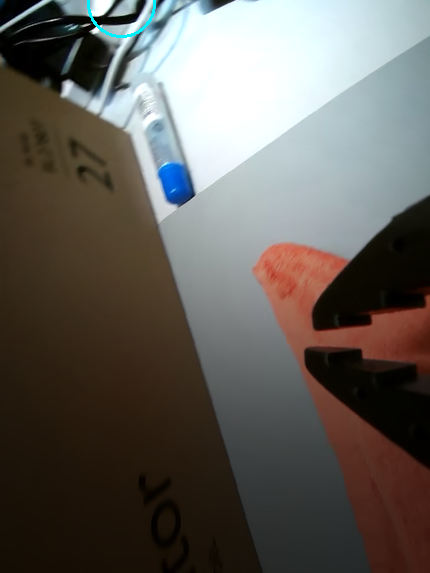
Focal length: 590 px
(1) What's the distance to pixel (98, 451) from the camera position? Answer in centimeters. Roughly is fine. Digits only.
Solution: 17
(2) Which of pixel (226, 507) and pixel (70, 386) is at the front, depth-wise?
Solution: pixel (70, 386)
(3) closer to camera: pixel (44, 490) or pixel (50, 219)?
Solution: pixel (44, 490)
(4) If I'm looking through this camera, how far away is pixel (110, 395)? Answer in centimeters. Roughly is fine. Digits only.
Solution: 19
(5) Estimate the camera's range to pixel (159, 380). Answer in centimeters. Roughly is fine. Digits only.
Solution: 22
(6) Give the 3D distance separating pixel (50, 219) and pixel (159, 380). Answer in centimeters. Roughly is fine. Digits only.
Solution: 7
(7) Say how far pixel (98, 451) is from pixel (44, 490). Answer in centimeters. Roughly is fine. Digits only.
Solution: 3
